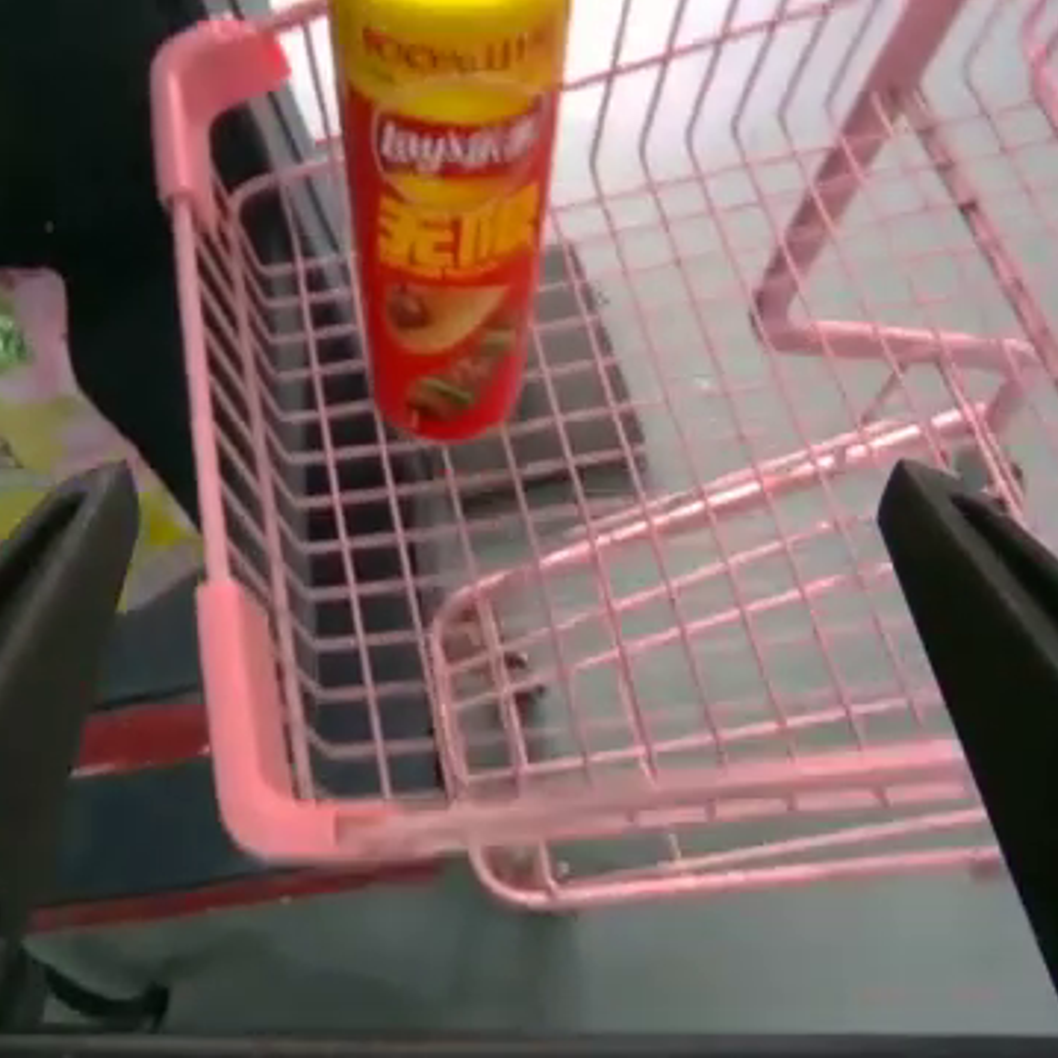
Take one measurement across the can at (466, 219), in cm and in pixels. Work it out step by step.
Real span ≈ 6.2 cm
Edge pixels: (352, 219), (543, 219)
Apparent span = 543 - 352 = 191 px
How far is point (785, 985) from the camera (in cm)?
84.1
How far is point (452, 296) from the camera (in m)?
0.332
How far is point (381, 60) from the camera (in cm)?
25.6
